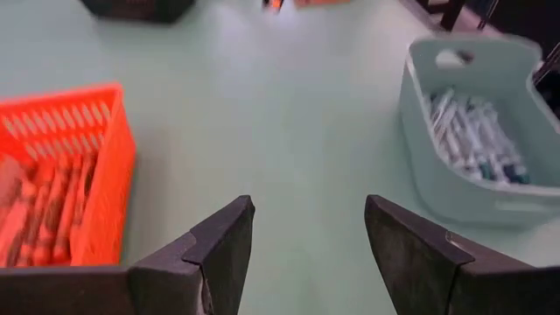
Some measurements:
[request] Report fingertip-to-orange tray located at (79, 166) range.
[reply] From the fingertips, the distance to the orange tray located at (79, 166) comes to 207 millimeters.
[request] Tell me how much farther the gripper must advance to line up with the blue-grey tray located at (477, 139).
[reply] For the fingertips to be even with the blue-grey tray located at (477, 139), the arm must advance 121 millimeters.
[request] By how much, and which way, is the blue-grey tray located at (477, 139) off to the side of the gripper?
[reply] The TCP must translate sideways to align with the blue-grey tray located at (477, 139), by 146 millimeters right.
